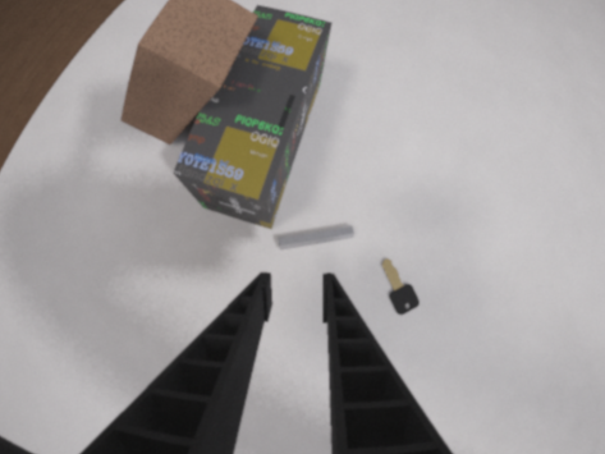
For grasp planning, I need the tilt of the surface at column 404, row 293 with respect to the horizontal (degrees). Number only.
1
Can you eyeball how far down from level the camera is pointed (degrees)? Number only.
79
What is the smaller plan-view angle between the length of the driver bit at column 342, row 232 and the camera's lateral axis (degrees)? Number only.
10
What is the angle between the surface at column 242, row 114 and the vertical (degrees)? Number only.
90
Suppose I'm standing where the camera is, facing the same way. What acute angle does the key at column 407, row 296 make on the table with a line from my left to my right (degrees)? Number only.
66
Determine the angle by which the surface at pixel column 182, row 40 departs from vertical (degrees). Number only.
60
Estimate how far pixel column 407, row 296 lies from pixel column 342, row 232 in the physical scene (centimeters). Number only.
6.5
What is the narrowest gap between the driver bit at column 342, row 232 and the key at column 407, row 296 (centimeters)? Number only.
2.7
